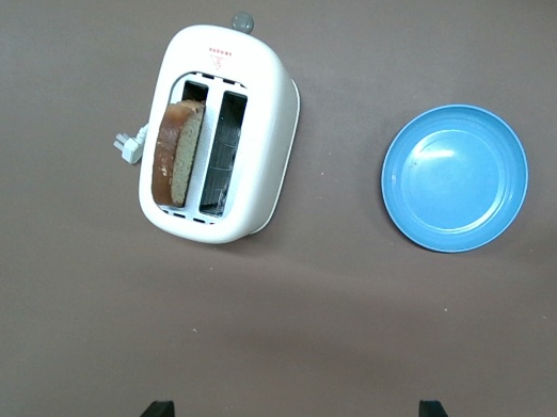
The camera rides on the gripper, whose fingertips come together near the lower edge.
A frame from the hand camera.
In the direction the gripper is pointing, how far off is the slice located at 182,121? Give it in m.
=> 0.234
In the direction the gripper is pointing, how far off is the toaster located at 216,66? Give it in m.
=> 0.268
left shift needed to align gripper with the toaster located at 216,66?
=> yes
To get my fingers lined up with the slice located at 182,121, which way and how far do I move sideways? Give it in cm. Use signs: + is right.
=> -12.2
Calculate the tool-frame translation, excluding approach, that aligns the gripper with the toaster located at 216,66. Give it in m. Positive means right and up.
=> [-0.099, 0.226]
